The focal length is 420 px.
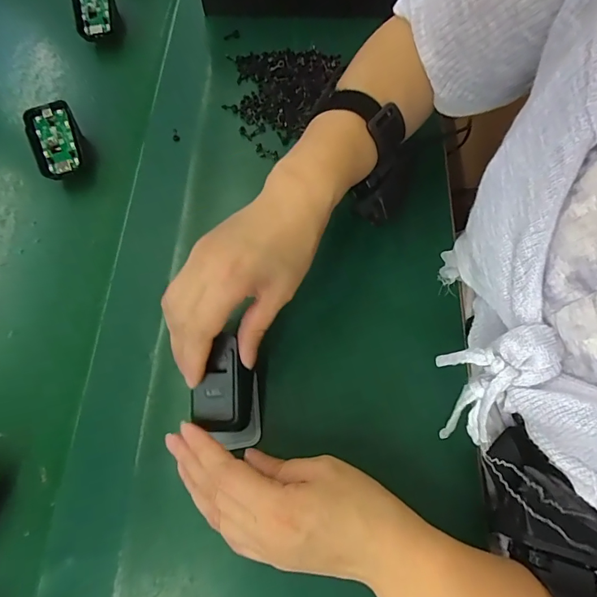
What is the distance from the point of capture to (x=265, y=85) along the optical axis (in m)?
0.434

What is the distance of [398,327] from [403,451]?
3.74 inches

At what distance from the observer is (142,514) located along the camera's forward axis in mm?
295

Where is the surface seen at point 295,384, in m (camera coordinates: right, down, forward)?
(-0.002, 0.068, 0.327)

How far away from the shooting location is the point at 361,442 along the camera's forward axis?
1.029ft

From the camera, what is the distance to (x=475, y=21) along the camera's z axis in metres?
0.262

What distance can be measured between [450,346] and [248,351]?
158 millimetres

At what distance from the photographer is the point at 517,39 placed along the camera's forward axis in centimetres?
25.4

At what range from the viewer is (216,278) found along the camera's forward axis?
0.801 feet

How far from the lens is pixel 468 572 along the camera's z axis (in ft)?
0.727

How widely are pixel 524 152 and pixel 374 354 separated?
0.588 ft

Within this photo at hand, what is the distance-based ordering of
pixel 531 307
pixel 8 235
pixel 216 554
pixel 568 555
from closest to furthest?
pixel 531 307
pixel 568 555
pixel 216 554
pixel 8 235

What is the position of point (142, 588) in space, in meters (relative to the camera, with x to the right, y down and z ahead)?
(-0.101, 0.188, 0.270)

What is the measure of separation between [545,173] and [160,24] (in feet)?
1.601

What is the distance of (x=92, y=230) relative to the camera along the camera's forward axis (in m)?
0.380

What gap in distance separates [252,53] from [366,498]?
44.3 cm

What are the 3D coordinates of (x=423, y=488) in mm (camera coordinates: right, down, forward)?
(88, 135, 295)

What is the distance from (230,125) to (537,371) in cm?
35.8

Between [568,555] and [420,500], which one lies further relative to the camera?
[420,500]

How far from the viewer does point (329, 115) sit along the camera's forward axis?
0.971ft

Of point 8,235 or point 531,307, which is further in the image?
point 8,235

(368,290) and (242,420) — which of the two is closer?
(242,420)

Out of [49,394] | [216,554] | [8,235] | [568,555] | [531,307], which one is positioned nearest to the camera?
[531,307]
